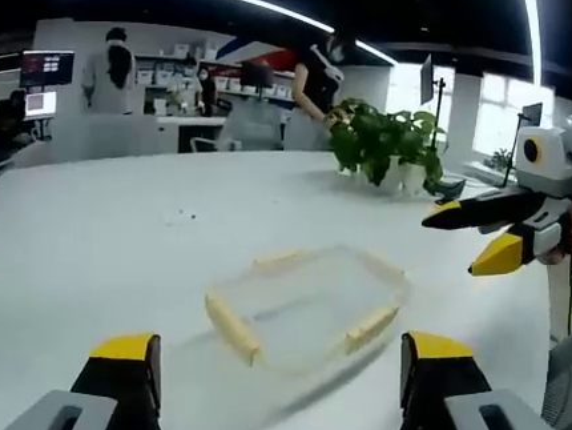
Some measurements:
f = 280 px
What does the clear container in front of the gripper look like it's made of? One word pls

Plastic

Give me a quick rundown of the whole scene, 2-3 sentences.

A gripper with yellow-tipped fingers faces a big white table holding a see-through container with pale yellow strips around its edges. A leafy green plant sits toward the far side, and another black and yellow gripper reaches in from the right. Behind the table are a few people, monitors and shelves in an office or lab.

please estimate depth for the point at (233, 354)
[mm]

233 mm.

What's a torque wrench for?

It tightens a bolt or nut to a set torque.

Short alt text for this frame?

Robot grippers over a white table in a busy office

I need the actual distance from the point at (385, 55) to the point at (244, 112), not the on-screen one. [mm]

3905 mm.

